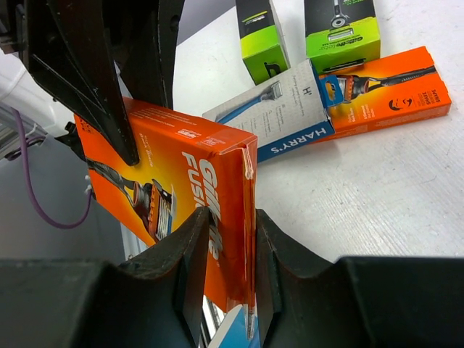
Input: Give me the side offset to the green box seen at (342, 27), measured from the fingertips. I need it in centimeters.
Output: Right 16.4 centimeters
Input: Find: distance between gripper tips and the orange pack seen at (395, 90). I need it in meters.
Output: ~0.327 meters
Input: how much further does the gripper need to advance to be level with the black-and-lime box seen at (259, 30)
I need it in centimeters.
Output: ~33.8 centimeters
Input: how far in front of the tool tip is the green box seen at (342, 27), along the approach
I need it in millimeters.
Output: ~342 millimeters
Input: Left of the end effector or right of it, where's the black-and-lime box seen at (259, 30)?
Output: Right
